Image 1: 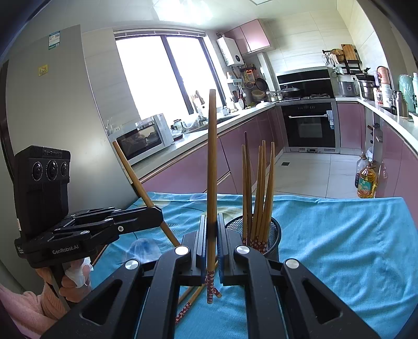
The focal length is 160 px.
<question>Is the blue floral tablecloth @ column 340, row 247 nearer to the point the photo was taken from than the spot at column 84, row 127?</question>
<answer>Yes</answer>
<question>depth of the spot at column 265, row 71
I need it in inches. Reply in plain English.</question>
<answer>Looks like 84.6 in.</answer>
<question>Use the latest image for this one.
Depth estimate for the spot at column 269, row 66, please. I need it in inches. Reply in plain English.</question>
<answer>Roughly 81.8 in.</answer>
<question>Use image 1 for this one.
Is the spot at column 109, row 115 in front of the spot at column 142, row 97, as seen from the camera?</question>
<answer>Yes</answer>
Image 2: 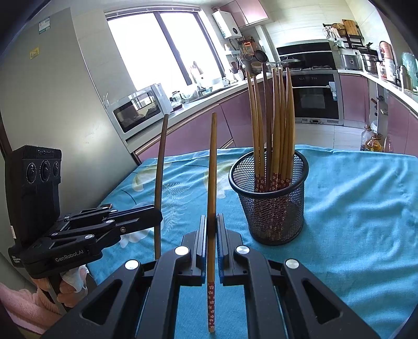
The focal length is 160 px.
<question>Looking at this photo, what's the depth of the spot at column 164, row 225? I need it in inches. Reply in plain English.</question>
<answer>It's 11.8 in away.</answer>
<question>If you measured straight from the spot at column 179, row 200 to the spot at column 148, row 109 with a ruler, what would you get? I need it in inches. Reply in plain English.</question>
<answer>Roughly 32.2 in.</answer>
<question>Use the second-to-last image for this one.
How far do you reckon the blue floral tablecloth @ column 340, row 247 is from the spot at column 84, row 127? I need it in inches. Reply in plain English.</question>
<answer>About 34.5 in apart.</answer>
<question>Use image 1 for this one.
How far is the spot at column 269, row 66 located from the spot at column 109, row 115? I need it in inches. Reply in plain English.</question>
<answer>My estimate is 99.4 in.</answer>
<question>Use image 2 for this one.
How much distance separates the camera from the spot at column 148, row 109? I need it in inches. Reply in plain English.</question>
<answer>Approximately 35.5 in.</answer>
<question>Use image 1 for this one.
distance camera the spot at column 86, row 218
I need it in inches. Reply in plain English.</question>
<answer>That's 5.3 in.</answer>
